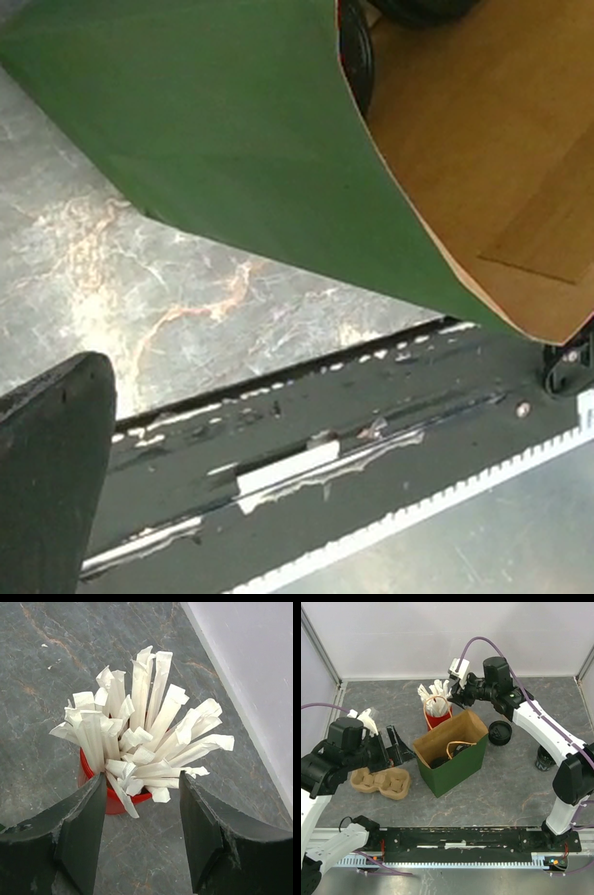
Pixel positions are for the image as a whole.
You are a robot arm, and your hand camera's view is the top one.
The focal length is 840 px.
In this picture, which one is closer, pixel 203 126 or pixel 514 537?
pixel 203 126

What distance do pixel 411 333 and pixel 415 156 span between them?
238 mm

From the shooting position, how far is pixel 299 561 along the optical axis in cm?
51.8

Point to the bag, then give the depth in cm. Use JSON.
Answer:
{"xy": [207, 50], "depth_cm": 20.8}

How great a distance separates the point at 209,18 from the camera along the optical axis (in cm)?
19.5

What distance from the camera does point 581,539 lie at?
0.67 meters

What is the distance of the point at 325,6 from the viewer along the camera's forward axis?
15.5cm

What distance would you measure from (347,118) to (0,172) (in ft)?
0.85

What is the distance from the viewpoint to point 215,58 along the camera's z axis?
20.8cm

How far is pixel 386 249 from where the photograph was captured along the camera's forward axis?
0.709 feet

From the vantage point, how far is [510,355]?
1.925 feet

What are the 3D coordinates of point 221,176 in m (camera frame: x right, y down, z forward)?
(-0.025, -0.040, 0.278)

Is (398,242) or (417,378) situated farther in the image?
(417,378)

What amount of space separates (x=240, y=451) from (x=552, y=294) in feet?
0.96

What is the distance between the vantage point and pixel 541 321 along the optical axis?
0.704 ft

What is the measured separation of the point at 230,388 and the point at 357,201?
28.7 cm

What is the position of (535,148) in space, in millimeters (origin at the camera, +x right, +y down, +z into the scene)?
(82, -51, 278)

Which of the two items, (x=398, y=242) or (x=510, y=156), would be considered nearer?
(x=398, y=242)
